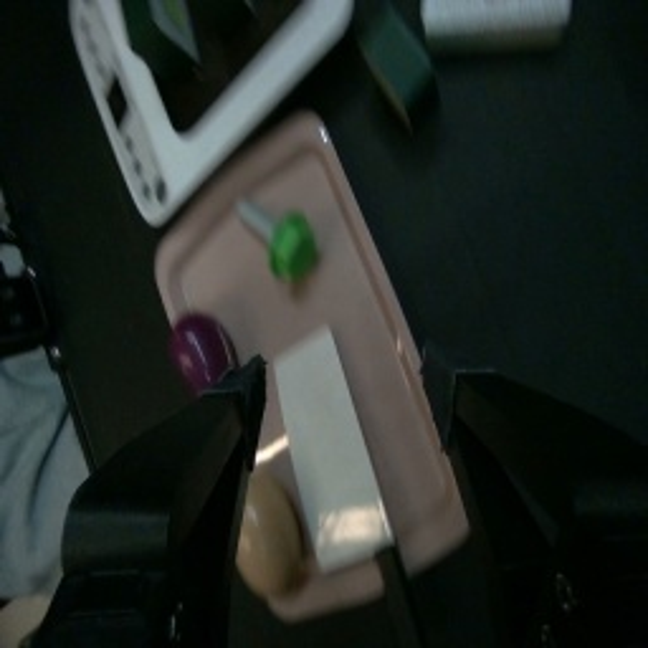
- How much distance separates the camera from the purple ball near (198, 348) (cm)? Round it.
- 25 cm.
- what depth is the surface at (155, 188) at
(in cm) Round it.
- 27 cm.
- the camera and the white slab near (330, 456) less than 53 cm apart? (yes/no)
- Yes.
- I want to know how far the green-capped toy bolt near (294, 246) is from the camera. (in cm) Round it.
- 23 cm.
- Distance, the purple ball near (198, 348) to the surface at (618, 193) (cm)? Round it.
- 24 cm.
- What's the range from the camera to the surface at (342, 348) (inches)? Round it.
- 10 in.
